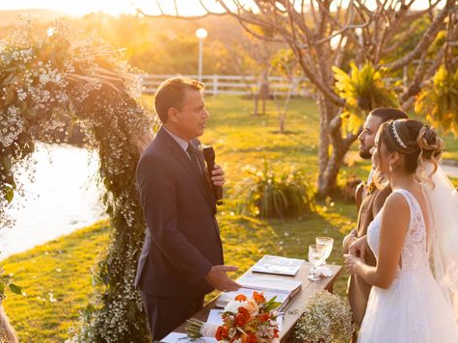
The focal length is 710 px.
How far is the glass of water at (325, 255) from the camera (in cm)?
404.7
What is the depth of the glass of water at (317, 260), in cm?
403.9
